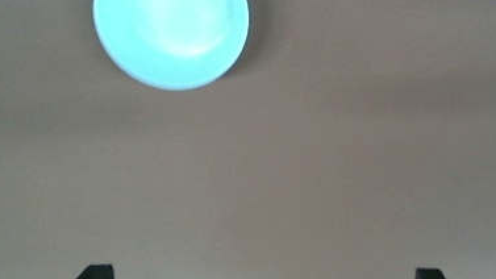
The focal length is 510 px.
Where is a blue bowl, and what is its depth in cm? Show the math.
Pixel: (171, 13)
Endpoints: (92, 13), (249, 13)
Span in pixels = 249 − 92 = 157 px
Real span ≈ 12.1 cm
Distance from the camera = focal length × real span ÷ span in pixels = 510 × 12.1 ÷ 157 = 39.3 cm
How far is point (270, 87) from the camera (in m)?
0.467
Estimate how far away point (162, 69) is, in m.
0.435
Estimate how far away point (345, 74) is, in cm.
46.6
